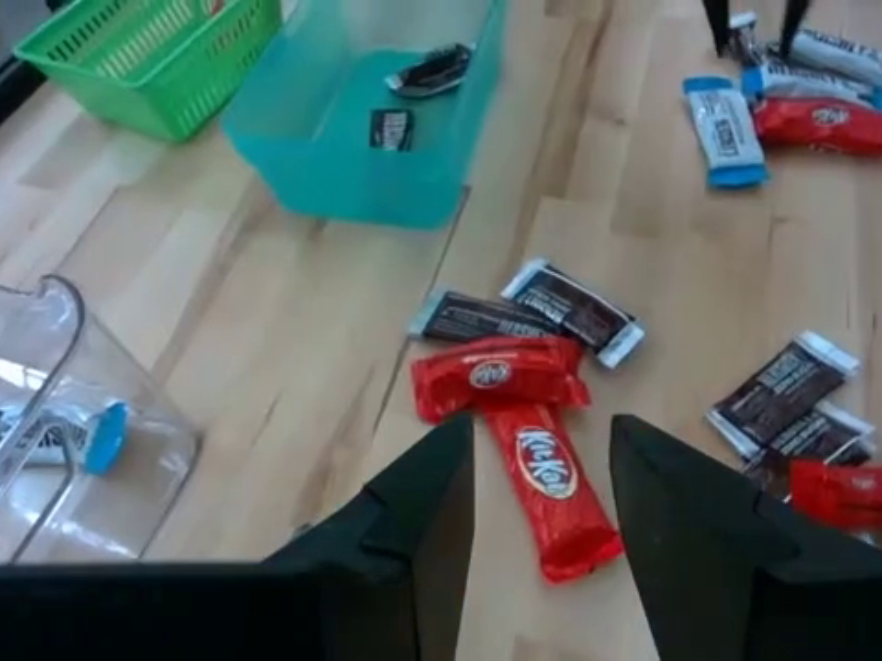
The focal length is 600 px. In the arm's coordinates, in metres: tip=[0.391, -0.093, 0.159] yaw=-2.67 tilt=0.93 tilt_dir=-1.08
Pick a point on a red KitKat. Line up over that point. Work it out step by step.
Red KitKat: pixel (522, 432)
Spot straight below the gripper: (527, 599)
Offset right in the picture ≈ 0.000 m
Offset up in the picture ≈ 0.066 m
Picture right, in the arm's axes = (cos(yaw), sin(yaw)) = (cos(-2.67), sin(-2.67)) = (-0.891, -0.454)
Picture up, in the arm's axes = (-sin(yaw), cos(yaw)) = (0.454, -0.891)
Move = offset right × picture right + offset up × picture up = 0.000 × (-0.891, -0.454) + 0.066 × (0.454, -0.891) = (0.030, -0.059) m
Goal = tip + move = (0.391, -0.093) + (0.030, -0.059) = (0.421, -0.152) m
Distance to move = √(0.030² + (-0.059)²) = 0.066 m
Lined up before the move (within 0.02 m)? 0.066 ≥ 0.02, so no
